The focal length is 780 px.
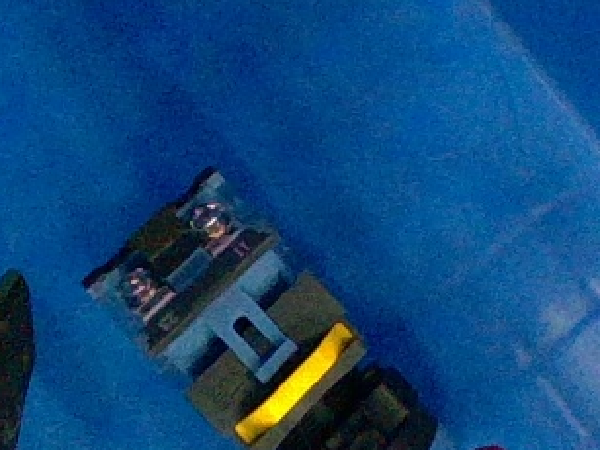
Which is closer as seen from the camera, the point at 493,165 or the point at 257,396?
the point at 257,396

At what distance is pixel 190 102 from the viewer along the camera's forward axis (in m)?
0.199

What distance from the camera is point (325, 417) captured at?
0.489 ft

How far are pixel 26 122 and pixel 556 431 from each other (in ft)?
0.493

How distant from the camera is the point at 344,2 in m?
0.206

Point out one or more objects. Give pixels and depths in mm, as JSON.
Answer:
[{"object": "red button", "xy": [307, 413], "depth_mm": 146}]

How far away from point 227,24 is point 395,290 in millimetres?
82

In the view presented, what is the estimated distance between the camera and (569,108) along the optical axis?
0.657 feet

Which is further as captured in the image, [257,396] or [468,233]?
[468,233]

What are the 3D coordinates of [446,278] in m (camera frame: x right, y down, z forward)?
(0.036, 0.013, 0.195)

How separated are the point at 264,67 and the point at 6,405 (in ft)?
0.419

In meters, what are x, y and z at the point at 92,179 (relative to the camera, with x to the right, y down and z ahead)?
(-0.052, -0.012, 0.195)

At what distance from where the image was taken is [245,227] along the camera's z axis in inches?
5.97

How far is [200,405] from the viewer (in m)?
0.146

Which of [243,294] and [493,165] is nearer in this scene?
[243,294]

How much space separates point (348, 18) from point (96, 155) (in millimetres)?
76

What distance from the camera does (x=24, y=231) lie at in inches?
7.55

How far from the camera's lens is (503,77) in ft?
0.667
